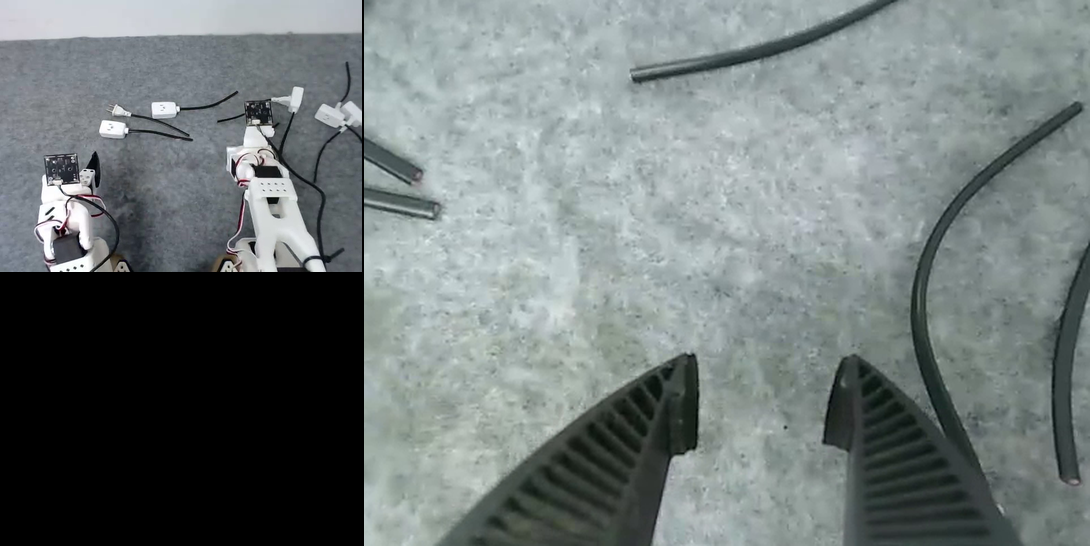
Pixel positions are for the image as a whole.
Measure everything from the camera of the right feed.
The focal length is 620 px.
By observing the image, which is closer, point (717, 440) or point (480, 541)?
point (480, 541)

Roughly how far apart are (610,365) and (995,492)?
0.105 metres

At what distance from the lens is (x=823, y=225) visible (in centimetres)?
17.1

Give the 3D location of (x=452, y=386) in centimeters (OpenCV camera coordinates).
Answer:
(-7.2, 3.0, 16.4)

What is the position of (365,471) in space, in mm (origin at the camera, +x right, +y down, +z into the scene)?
(-92, 51, 160)

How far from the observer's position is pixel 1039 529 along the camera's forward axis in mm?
156

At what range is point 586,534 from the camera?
0.083 m

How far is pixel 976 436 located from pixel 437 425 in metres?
0.140

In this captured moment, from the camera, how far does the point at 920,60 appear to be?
0.179m

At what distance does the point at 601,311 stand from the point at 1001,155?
119 millimetres

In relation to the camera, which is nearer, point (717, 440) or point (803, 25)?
point (717, 440)

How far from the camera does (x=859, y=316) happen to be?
0.166 m

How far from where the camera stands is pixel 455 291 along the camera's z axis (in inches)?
6.63

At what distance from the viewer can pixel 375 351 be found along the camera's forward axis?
165 mm

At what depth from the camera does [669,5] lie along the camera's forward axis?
0.600ft

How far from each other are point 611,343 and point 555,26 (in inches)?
3.70

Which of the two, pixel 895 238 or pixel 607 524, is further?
pixel 895 238
